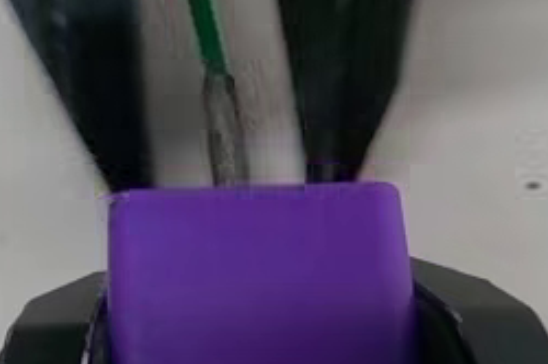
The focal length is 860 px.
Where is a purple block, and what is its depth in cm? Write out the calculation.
Pixel: (257, 345)
Opposite edges: (112, 349), (414, 332)
Size in the image = sqrt((414 - 112)^2 + (349 - 332)^2) = 302 px
Physical size ≈ 2.8 cm
Depth = focal length * physical size / size in the image = 860 * 2.8 / 302 = 8.0 cm
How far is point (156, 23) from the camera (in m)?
0.120
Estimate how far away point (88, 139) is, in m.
0.092
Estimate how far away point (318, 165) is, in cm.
10.2
